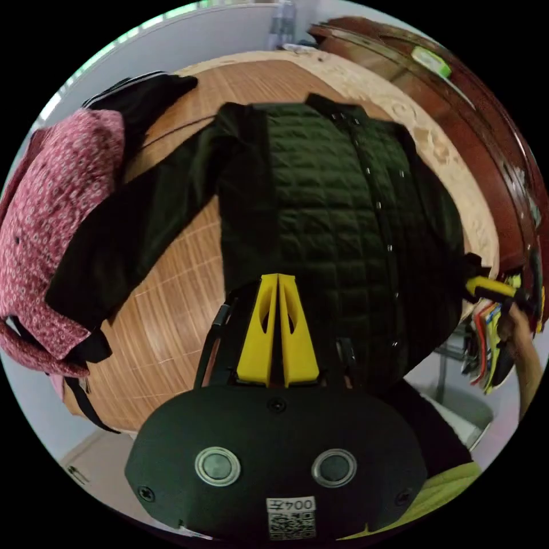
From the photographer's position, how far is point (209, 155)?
0.651 ft

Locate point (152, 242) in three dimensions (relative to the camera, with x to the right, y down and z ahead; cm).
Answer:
(-24.1, -7.3, 25.6)

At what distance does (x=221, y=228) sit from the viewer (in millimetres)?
256

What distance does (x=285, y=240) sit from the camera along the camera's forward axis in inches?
10.37

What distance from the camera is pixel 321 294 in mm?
259

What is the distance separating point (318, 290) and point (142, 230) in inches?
14.22

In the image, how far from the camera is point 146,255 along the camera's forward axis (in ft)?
0.831

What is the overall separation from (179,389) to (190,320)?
15.5 centimetres

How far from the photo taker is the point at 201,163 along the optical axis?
0.206 metres

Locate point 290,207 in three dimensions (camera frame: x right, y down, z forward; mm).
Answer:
(27, -127, 267)

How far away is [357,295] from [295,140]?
1.146ft

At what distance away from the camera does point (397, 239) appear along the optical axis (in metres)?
0.270

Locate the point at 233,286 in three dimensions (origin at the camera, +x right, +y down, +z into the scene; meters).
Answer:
(-0.066, 0.010, 0.248)

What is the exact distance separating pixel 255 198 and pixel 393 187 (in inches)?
12.61

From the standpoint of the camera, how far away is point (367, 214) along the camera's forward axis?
0.891 ft

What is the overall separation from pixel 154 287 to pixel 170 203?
16.8 centimetres

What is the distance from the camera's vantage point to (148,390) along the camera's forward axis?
24.0 cm

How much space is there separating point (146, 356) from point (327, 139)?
0.628 metres
